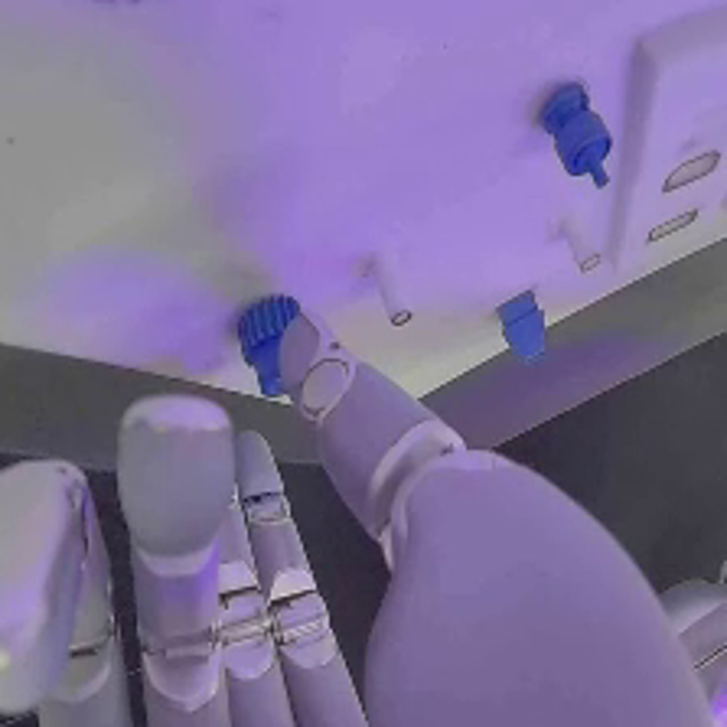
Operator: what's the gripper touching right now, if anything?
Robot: The thumb looks to be touching a ridged blue fitting on the pale panel.
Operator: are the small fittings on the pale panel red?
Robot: No, the fittings on the panel are blue.
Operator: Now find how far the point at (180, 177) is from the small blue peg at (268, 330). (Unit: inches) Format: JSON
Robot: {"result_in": 2.0}
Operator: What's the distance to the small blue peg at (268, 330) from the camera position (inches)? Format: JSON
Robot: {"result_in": 5.3}
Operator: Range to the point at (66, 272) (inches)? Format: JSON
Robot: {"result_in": 3.7}
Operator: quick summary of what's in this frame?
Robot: A robotic hand with jointed fingers reaches toward a pale panel with several small fittings and thin pegs sticking out, all under a purple tint.
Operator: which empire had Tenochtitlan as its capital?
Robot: The Aztec Empire
